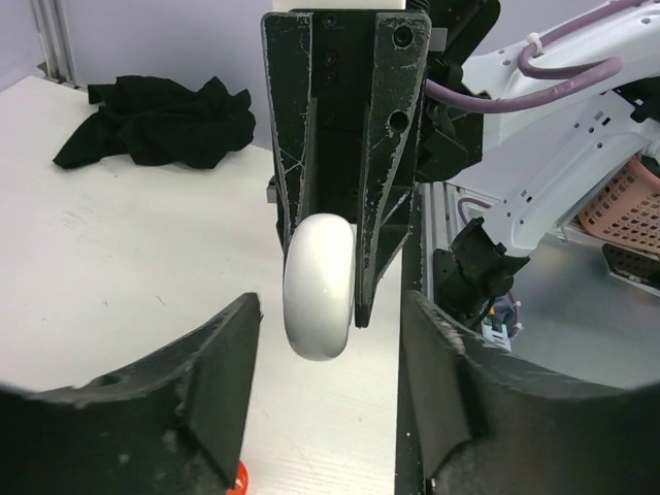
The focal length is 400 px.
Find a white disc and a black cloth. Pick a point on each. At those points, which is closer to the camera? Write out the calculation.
White disc: pixel (320, 270), depth ≈ 11.9 cm
Black cloth: pixel (161, 123), depth ≈ 60.0 cm
Depths: 11.9 < 60.0
Answer: white disc
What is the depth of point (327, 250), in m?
0.12
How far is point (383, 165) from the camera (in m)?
0.16
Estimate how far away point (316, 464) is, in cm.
41.0
